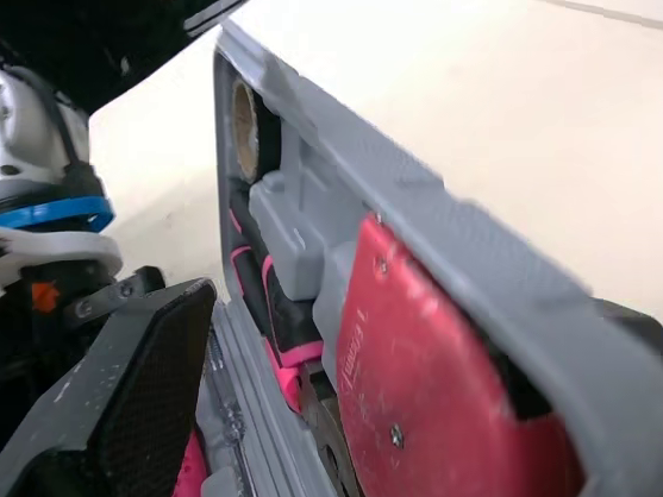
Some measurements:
Question: Depth comparison between the spot at pixel (198, 467) and the spot at pixel (89, 358): which is farther?
1: the spot at pixel (89, 358)
2: the spot at pixel (198, 467)
Answer: 2

Question: So is the spot at pixel (430, 201) further from the camera than 38mm, would you say?
1: No
2: Yes
Answer: 2

Question: In this picture, how far from the camera is the spot at pixel (85, 376)?
1: 63mm
2: 23mm
3: 14mm
4: 38mm
Answer: 1

Question: Measure how far the spot at pixel (85, 376) and the spot at pixel (60, 410) are from each other.
Answer: 5mm

Question: Could you estimate how far the spot at pixel (420, 447) is from the camera?
1: 71mm
2: 149mm
Answer: 1

Question: the depth at the spot at pixel (60, 410)?
1: 189mm
2: 59mm
3: 105mm
Answer: 2

